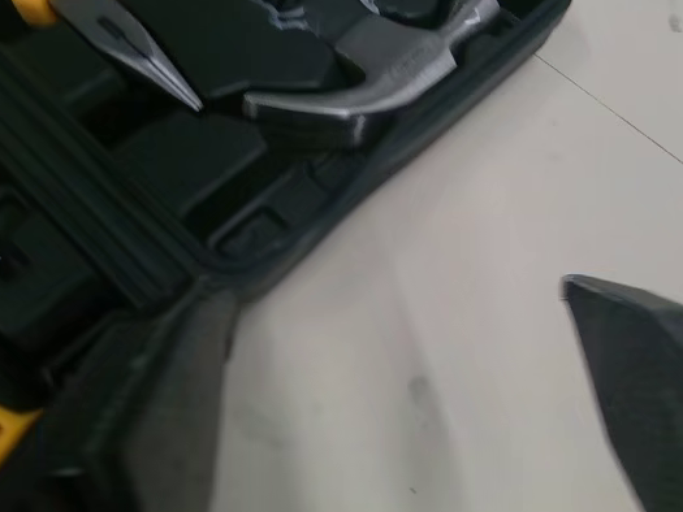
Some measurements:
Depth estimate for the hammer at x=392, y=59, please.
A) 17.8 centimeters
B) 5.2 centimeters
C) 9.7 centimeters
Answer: A
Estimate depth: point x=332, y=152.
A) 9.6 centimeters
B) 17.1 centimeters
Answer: B
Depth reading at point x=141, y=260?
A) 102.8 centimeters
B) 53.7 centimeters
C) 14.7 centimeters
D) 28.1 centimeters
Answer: C
